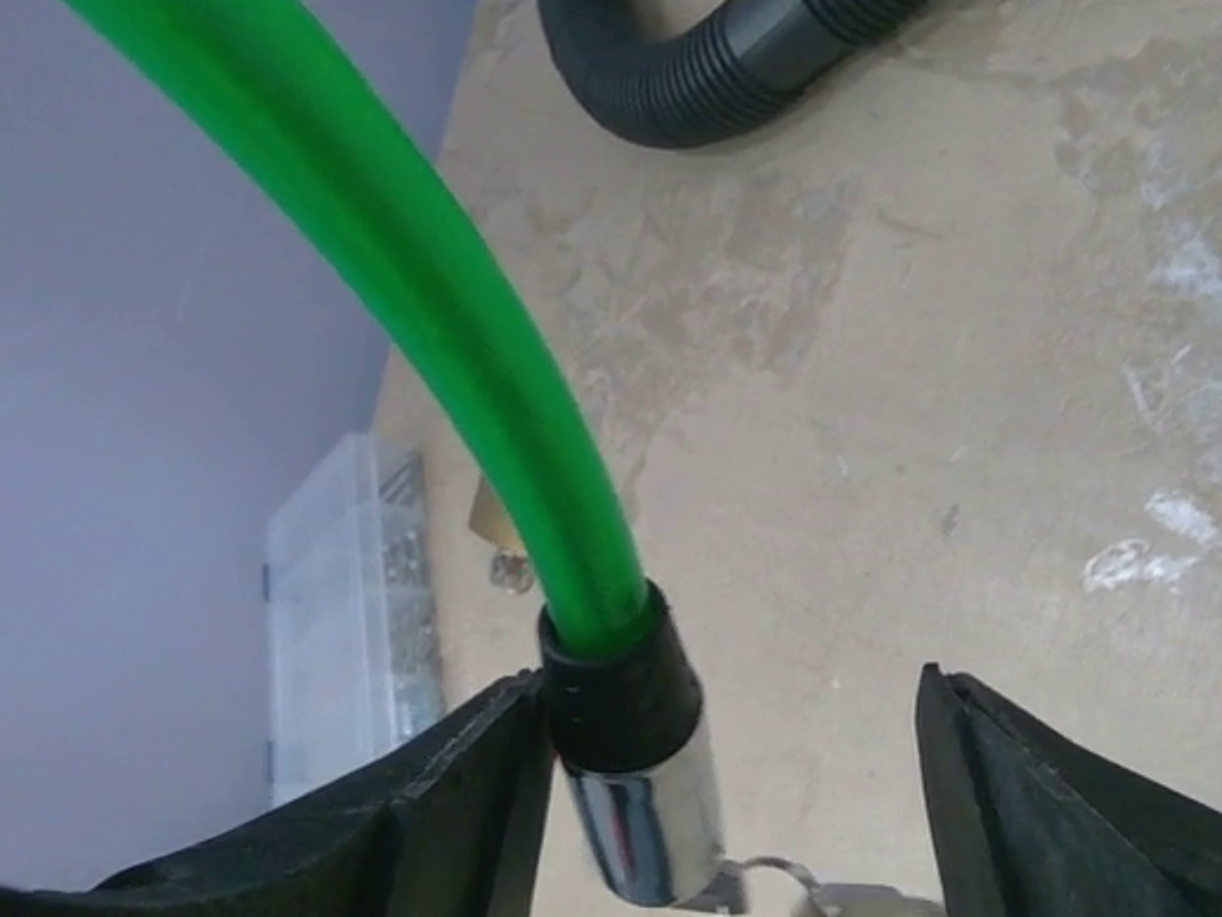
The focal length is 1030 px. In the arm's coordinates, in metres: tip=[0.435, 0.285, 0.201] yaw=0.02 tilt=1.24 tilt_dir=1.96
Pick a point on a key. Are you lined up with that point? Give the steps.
Key: pixel (847, 911)
Going straight down, the gripper lands at: (735, 720)
Gap right in the image ≈ -0.142 m (as if seen from straight overhead; perspective puts the point's pixel right of the landing spot)
Gap up in the image ≈ -0.040 m
Image right, in the arm's axes = (cos(yaw), sin(yaw)) = (cos(0.02), sin(0.02)) = (1.000, 0.020)
Image up, in the arm's axes = (-sin(yaw), cos(yaw)) = (-0.020, 1.000)
Move = gap right × image right + gap up × image up = -0.142 × (1.000, 0.020) + (-0.040) × (-0.020, 1.000) = (-0.141, -0.043) m
Goal = tip + move = (0.435, 0.285) + (-0.141, -0.043) = (0.294, 0.242) m
Distance to move = √((-0.141)² + (-0.043)²) = 0.147 m
Lined up (within 0.02 m)? 0.147 ≥ 0.02, so no
